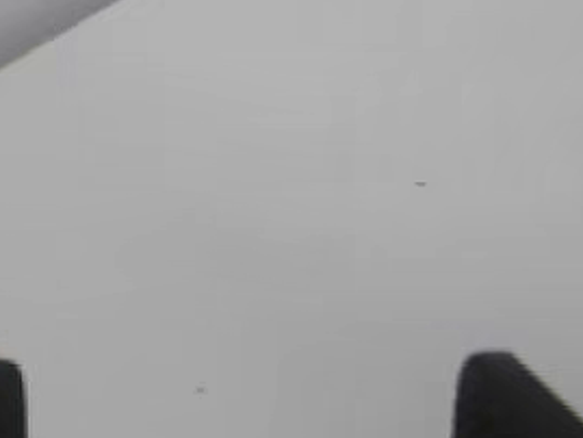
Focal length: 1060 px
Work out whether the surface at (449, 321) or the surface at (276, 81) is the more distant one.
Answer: surface at (276, 81)
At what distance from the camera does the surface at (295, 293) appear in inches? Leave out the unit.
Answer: 14.0
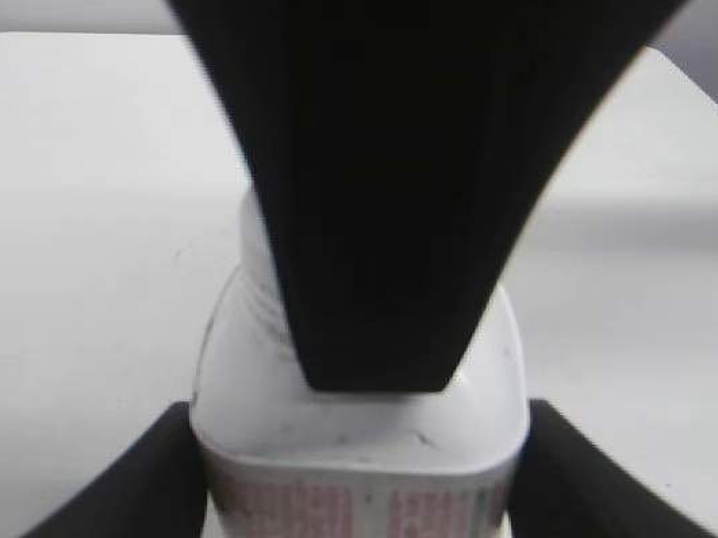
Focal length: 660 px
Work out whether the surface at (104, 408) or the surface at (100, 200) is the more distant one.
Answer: surface at (100, 200)
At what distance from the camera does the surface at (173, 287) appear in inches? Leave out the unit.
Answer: 11.4
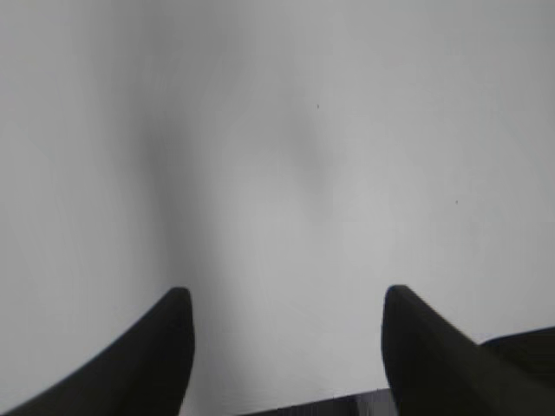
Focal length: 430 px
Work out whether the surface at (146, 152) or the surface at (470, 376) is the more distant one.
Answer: surface at (146, 152)
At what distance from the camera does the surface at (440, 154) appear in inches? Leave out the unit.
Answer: 12.1
